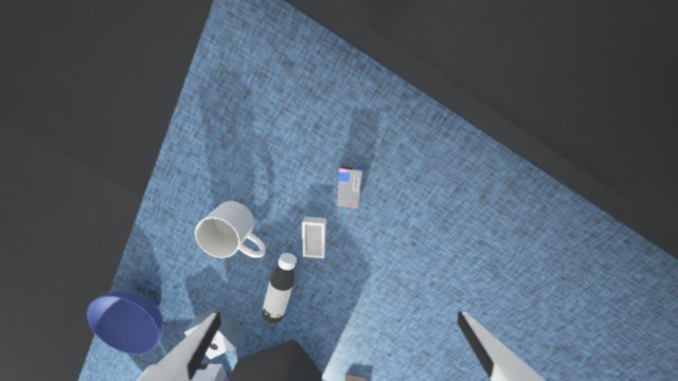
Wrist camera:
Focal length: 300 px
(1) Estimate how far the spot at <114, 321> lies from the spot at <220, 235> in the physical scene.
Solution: 14 in
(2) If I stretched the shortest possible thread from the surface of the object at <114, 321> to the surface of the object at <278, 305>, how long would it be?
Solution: 8 in
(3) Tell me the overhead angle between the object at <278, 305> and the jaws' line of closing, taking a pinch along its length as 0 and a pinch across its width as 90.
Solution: 74 degrees
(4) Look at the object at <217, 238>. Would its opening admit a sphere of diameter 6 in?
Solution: nope
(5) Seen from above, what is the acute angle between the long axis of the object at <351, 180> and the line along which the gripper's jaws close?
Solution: 87 degrees
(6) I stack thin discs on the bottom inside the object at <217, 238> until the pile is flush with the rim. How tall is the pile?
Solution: 2 in
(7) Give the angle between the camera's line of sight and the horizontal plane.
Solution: 68 degrees
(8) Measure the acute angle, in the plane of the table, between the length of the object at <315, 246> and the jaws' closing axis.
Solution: 89 degrees
